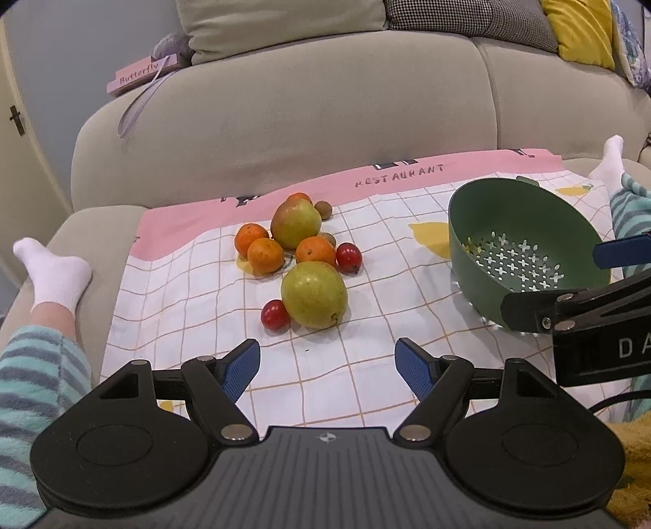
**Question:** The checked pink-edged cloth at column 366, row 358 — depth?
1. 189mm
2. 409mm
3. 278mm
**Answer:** 3. 278mm

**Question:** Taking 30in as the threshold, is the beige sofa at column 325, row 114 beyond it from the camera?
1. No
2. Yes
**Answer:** 1. No

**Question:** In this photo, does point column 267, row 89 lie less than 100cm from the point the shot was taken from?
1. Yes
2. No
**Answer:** 1. Yes

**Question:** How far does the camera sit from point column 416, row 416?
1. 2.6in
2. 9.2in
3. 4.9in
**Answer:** 1. 2.6in

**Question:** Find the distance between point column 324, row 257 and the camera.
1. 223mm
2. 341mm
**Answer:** 2. 341mm

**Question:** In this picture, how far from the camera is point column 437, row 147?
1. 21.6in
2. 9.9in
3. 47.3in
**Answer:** 1. 21.6in

